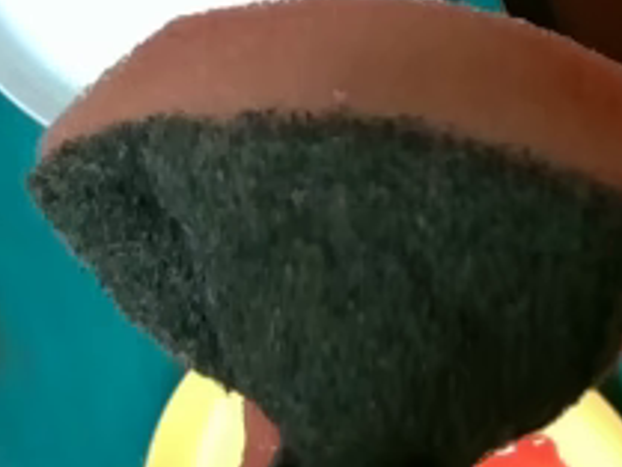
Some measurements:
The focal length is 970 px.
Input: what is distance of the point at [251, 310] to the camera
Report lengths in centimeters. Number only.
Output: 7.8
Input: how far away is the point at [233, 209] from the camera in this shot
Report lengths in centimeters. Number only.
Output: 7.5
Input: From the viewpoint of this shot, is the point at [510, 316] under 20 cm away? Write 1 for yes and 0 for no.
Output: 1
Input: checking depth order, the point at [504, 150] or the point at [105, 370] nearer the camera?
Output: point at [504, 150]
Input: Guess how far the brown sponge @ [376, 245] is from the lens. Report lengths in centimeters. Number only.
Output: 7.3
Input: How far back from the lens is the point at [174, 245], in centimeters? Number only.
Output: 8.0
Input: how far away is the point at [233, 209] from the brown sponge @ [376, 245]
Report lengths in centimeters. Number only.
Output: 1.1
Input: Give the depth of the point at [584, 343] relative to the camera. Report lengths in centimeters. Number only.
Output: 7.9
